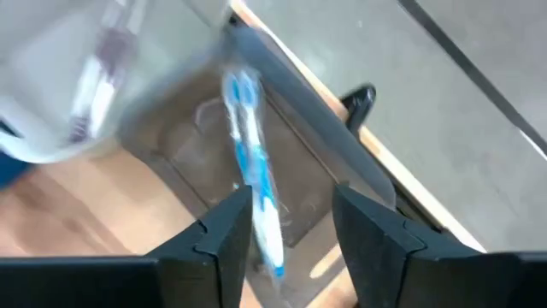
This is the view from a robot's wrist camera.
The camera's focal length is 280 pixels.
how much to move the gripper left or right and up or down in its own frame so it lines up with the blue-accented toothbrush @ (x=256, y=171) Go 2.5 centimeters left and 4.9 centimeters down.
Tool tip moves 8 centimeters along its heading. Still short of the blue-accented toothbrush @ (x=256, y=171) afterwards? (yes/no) yes
